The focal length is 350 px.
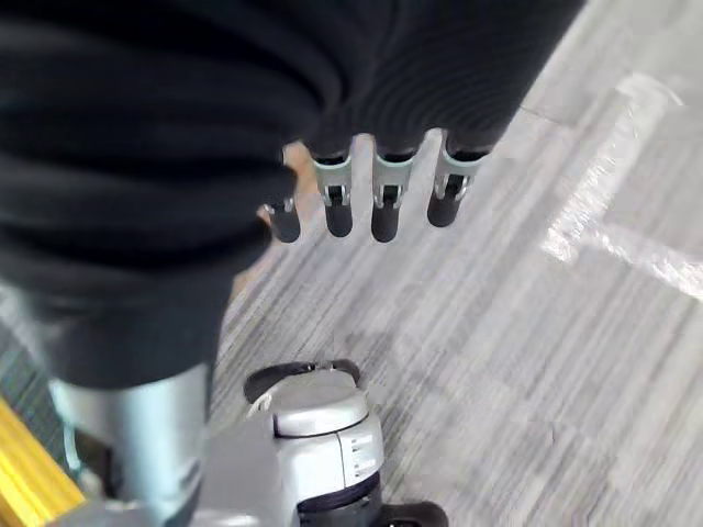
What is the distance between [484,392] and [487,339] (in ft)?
0.256

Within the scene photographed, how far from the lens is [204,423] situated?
0.085 meters

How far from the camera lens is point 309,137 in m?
0.081

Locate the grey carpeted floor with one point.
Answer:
[527, 362]

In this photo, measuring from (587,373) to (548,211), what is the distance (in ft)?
0.831

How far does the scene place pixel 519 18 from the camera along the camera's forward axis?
0.069 meters

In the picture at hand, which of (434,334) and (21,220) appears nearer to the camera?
(21,220)

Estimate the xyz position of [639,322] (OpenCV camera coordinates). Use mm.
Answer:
(442, 61, 499)

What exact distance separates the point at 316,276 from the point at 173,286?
0.518 meters

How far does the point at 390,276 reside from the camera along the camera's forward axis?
568mm

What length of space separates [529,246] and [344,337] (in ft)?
1.079

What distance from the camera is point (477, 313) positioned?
0.540m

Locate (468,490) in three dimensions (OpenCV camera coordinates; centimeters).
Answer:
(19.0, 29.9, 49.2)

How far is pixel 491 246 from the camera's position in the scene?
0.559 m

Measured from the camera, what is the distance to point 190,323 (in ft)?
0.228

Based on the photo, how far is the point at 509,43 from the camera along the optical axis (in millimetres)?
72

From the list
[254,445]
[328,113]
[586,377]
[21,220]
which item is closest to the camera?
[21,220]

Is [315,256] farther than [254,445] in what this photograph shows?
Yes
